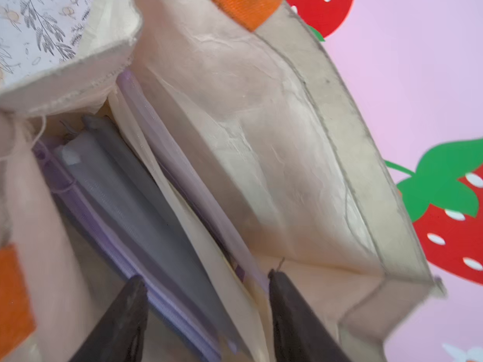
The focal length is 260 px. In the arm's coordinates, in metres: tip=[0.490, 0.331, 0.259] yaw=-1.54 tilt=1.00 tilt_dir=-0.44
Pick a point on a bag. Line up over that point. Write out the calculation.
Bag: pixel (192, 19)
Going straight down, the gripper lands at: (112, 273)
Error right in the picture ≈ 0.008 m
Error up in the picture ≈ 0.155 m
Picture right, in the arm's axes = (cos(yaw), sin(yaw)) = (cos(-1.54), sin(-1.54)) = (0.031, -1.000)
Picture up, in the arm's axes = (-sin(yaw), cos(yaw)) = (1.000, 0.031)
Move = error right × picture right + error up × picture up = 0.008 × (0.031, -1.000) + 0.155 × (1.000, 0.031) = (0.155, -0.003) m
Goal = tip + move = (0.490, 0.331) + (0.155, -0.003) = (0.645, 0.328) m
Length of the move = √(0.155² + (-0.003)²) = 0.155 m
Lined up already (within 0.02 m)? 0.155 ≥ 0.02, so no
